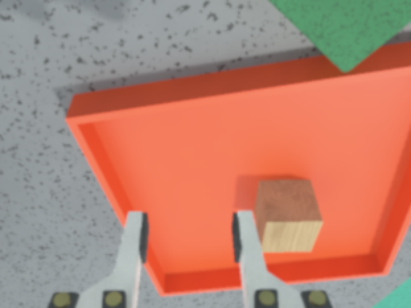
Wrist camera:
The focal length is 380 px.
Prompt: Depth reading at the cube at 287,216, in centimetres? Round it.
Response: 27

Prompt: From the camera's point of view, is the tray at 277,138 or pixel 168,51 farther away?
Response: tray at 277,138

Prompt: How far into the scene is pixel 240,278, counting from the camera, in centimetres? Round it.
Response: 38

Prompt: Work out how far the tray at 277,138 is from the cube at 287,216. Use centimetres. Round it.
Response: 6

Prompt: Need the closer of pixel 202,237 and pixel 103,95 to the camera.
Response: pixel 103,95

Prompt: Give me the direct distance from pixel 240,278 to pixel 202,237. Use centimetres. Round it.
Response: 7

